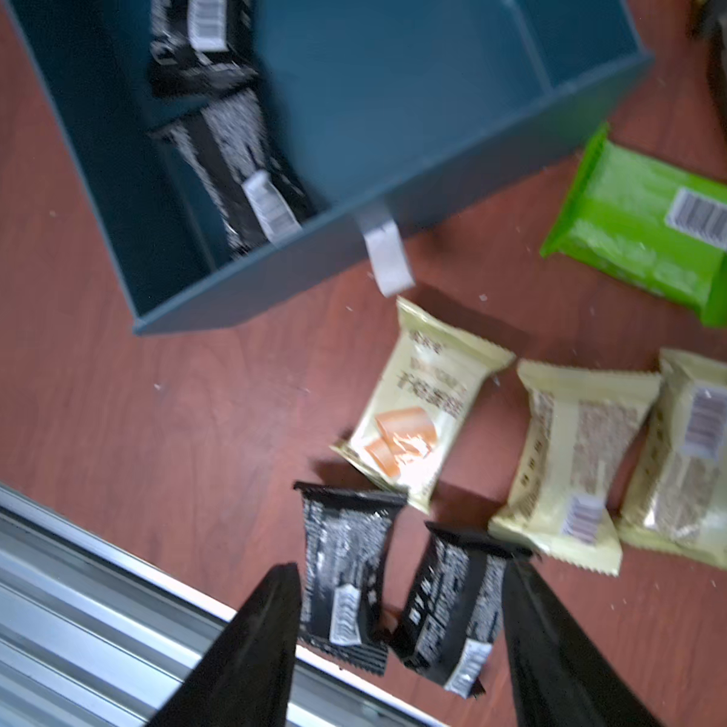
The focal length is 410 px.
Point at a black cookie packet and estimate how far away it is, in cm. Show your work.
Location: (202, 31)
Edges: (149, 48), (251, 48)
Apparent size = 251 - 149 = 102 px
Actual size ≈ 4.7 cm
Distance from the camera = focal length × actual size / apparent size = 410 × 4.7 / 102 = 18.9 cm
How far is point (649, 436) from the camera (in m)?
0.179
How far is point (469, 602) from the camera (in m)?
0.176
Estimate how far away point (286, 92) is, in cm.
19.3
